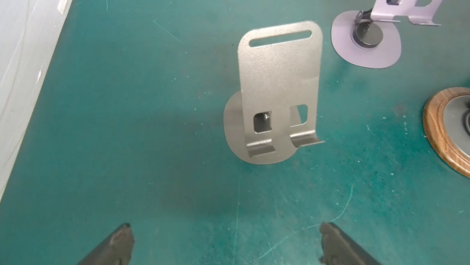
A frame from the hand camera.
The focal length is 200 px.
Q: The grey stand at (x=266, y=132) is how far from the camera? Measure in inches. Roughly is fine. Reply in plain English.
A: The grey stand at (x=266, y=132) has a depth from the camera of 6 inches.
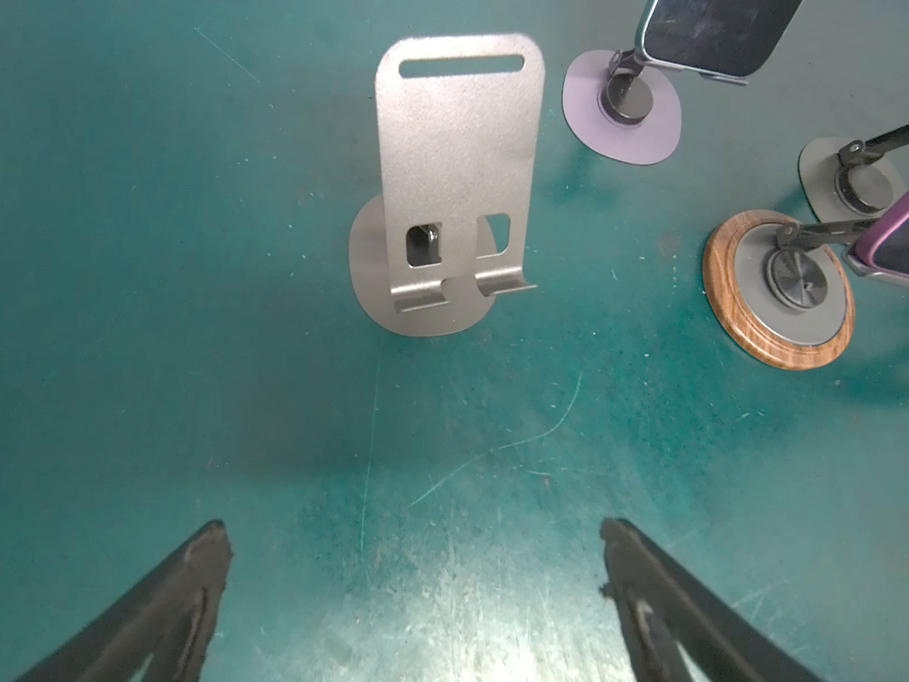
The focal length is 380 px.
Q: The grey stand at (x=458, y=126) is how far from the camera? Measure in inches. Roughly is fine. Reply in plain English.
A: The grey stand at (x=458, y=126) has a depth from the camera of 5 inches.
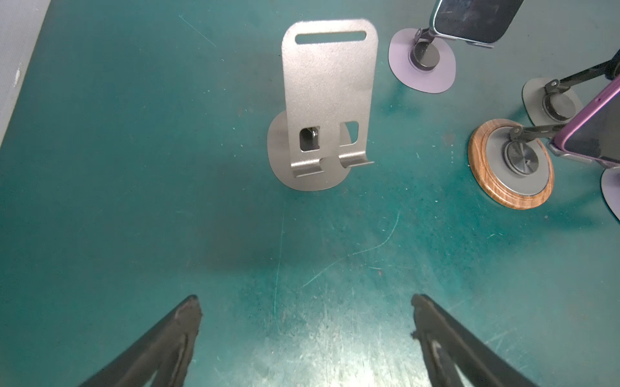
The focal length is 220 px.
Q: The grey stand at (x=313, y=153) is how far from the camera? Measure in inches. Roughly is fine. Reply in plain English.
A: The grey stand at (x=313, y=153) has a depth from the camera of 6 inches.
